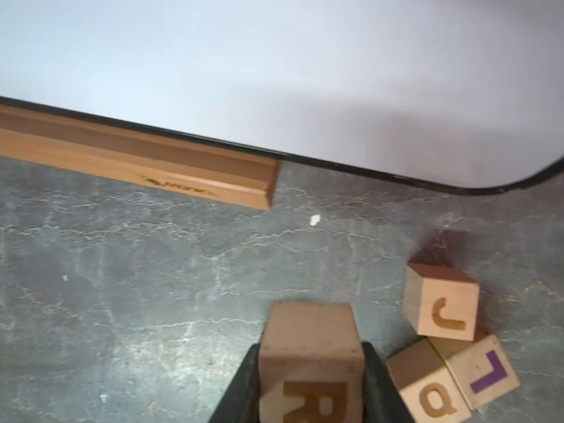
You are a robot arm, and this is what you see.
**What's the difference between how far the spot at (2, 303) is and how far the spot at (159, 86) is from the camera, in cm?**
10.6 centimeters

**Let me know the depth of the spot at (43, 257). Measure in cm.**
20.4 centimeters

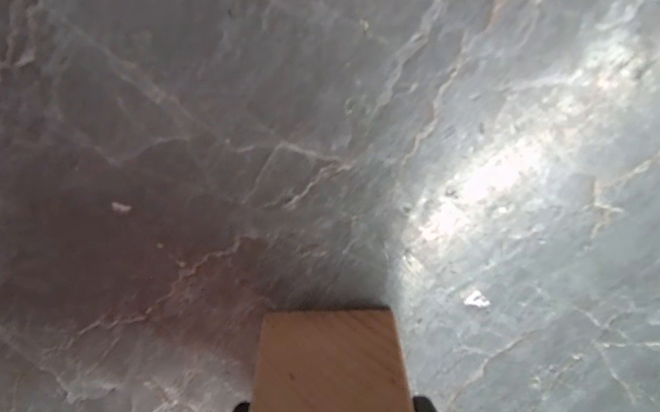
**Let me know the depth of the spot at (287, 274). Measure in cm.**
10.1 centimeters

